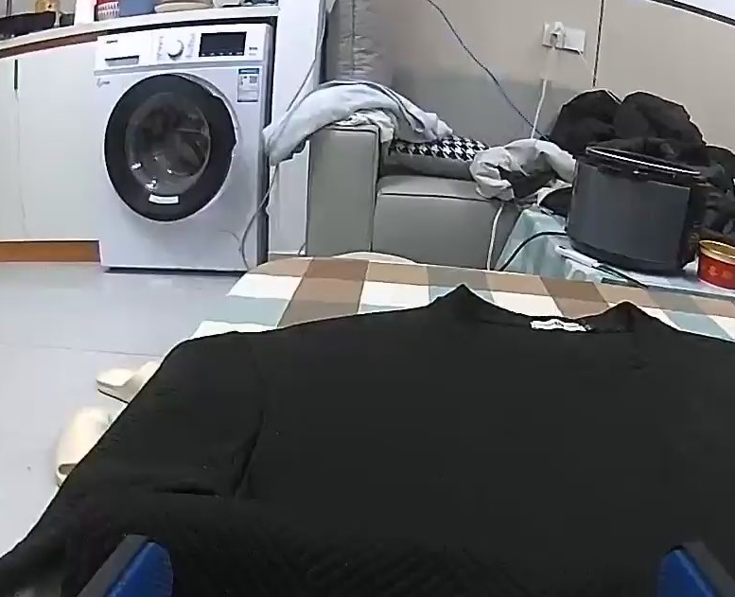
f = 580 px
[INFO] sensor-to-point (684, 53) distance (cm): 241
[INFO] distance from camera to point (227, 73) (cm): 189
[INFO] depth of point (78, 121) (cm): 215
